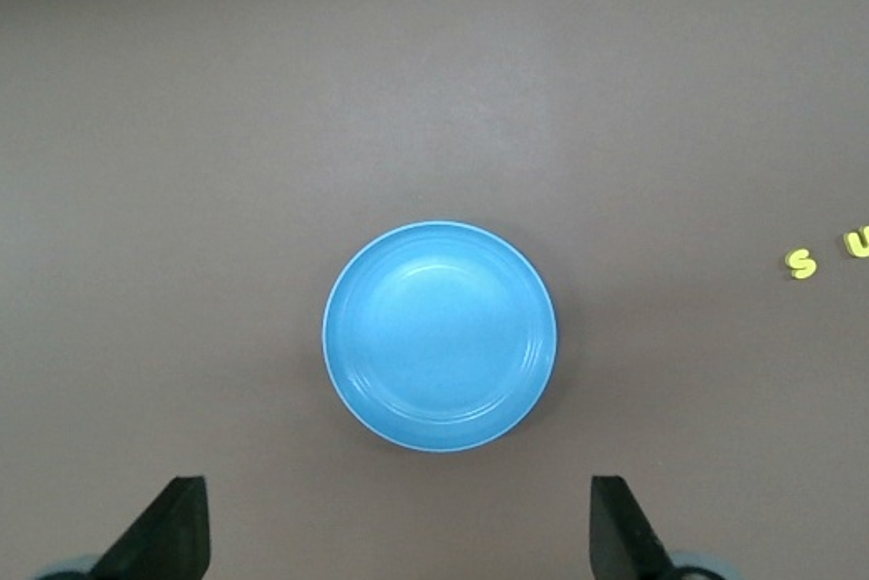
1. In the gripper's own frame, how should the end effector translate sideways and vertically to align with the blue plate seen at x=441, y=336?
Right by 0.9 cm, down by 5.2 cm.
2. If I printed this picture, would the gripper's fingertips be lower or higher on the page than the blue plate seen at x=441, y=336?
Lower.
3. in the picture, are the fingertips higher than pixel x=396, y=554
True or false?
True.
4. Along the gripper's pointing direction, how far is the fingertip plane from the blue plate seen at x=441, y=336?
40.0 cm.
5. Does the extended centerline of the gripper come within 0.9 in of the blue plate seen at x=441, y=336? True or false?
False.
